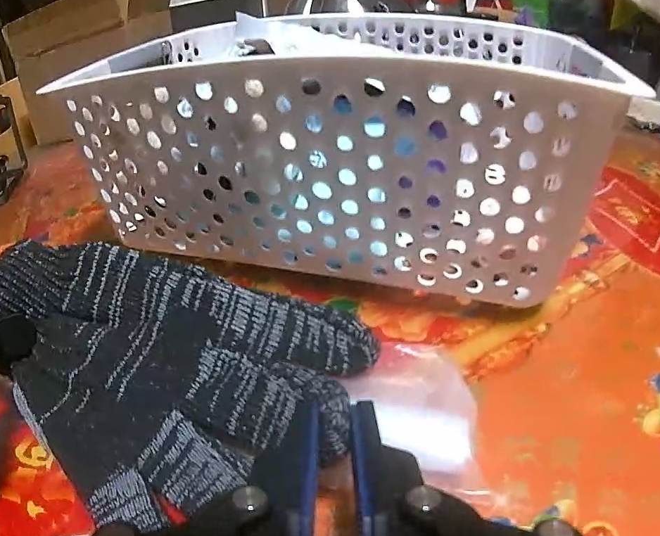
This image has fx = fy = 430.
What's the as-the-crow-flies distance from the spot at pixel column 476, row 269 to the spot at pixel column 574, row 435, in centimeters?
roughly 8.4 cm

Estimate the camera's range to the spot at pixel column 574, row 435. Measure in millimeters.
roughly 146 mm

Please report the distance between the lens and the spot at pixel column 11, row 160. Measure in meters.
roughly 0.445 m

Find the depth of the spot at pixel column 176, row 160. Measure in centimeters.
roughly 18.8 cm

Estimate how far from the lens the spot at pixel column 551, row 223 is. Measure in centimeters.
roughly 15.7 cm

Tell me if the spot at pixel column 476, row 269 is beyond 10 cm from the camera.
yes

